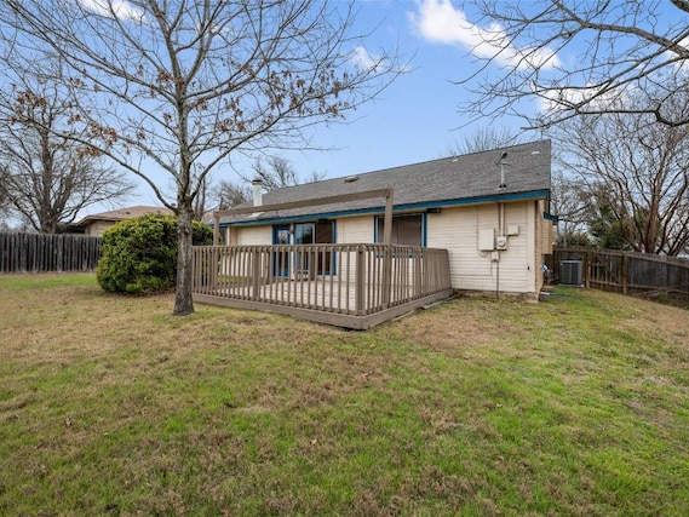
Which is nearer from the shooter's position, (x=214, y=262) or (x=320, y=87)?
(x=320, y=87)

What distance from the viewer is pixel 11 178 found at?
1836 cm

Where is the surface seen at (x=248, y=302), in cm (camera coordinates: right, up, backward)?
(-179, -81, -635)

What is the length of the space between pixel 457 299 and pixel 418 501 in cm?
668

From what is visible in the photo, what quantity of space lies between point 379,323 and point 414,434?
290cm

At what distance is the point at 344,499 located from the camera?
182cm

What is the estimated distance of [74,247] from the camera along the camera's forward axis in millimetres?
14862

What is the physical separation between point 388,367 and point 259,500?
2088mm

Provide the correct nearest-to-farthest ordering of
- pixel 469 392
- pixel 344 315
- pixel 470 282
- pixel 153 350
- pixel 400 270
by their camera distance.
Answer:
pixel 469 392 < pixel 153 350 < pixel 344 315 < pixel 400 270 < pixel 470 282

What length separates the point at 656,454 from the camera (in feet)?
7.78

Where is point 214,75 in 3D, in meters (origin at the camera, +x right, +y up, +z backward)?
(-2.11, 2.97, -5.52)

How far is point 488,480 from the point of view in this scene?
6.63 ft

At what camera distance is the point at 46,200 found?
20613 millimetres

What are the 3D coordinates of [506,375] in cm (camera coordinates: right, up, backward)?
(163, -119, -358)

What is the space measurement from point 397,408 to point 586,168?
16.9m

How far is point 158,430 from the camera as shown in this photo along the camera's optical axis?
7.65 feet

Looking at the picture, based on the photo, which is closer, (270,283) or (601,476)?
(601,476)

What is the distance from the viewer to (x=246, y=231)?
12818 mm

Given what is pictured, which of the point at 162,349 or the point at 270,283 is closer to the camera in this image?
the point at 162,349

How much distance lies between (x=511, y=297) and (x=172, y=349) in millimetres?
7065

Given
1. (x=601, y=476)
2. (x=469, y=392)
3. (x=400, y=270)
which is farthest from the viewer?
(x=400, y=270)

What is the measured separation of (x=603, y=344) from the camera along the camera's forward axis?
5044 mm

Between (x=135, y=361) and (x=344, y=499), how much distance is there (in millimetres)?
2818
